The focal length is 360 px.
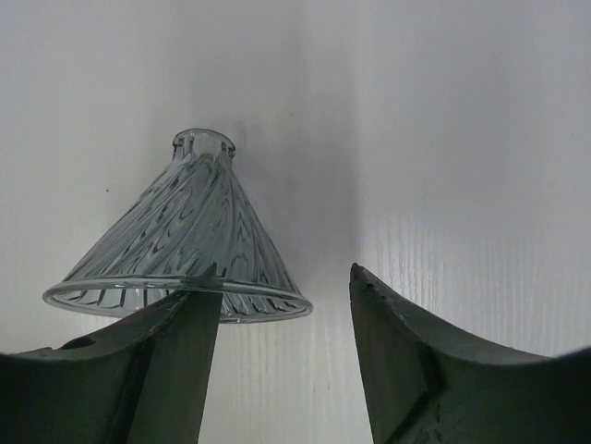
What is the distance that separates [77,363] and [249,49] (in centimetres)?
18.3

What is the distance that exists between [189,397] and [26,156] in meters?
0.19

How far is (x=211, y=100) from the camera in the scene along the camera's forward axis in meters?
0.20

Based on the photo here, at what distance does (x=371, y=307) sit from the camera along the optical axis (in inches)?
4.38

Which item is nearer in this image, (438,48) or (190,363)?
(190,363)

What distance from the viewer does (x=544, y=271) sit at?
0.622 ft

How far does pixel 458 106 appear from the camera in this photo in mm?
186

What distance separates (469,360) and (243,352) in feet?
0.55

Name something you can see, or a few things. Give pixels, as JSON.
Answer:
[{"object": "ribbed clear glass dripper cone", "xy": [185, 240]}]

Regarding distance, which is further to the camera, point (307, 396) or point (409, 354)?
point (307, 396)

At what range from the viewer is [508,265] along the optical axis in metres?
0.19

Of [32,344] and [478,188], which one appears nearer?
[478,188]

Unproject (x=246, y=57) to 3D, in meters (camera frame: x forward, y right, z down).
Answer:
(0.194, -0.027, -0.090)

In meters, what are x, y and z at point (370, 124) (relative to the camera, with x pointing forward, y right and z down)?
(0.191, 0.040, -0.053)

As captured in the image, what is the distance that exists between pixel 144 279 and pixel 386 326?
7.4 centimetres

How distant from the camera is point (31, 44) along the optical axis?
0.20m

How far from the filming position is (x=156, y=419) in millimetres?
75

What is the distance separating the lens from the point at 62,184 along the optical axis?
8.27 inches
